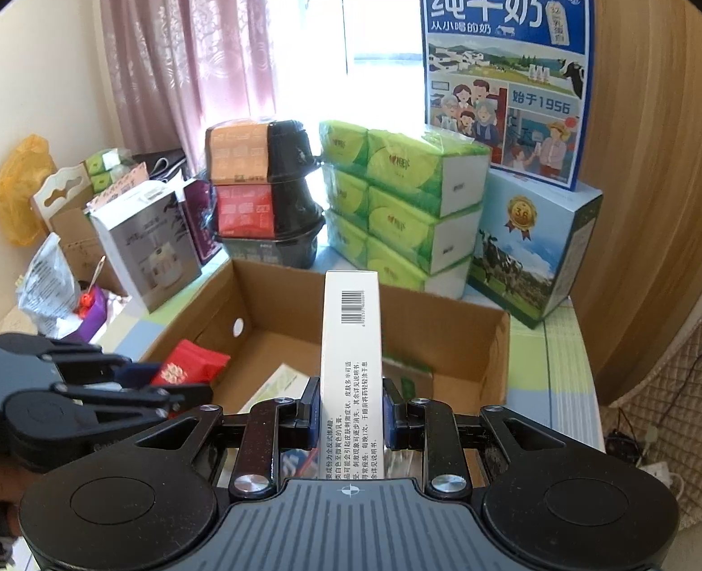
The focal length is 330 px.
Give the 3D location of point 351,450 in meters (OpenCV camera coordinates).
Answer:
(0.000, 0.056, 0.105)

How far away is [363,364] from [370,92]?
61.19 inches

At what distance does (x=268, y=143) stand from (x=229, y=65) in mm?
1125

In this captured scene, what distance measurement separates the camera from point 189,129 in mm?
1321

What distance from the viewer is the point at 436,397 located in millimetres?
382

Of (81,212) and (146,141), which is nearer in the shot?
(81,212)

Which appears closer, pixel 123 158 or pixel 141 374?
pixel 141 374

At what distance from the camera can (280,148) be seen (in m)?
0.447

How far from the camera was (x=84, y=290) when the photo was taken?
97.3 cm

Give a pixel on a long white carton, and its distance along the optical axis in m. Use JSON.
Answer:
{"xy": [349, 350], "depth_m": 0.128}

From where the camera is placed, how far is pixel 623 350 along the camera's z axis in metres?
0.645

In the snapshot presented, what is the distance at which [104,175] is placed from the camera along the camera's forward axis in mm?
1074

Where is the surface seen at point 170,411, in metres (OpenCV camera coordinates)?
(-0.104, 0.071, 0.164)

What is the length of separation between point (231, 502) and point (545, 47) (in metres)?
0.470

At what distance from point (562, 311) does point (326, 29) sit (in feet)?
4.586

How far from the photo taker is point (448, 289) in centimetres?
47.0

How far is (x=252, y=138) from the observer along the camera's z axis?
1.440 ft

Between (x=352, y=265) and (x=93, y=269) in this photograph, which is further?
(x=93, y=269)
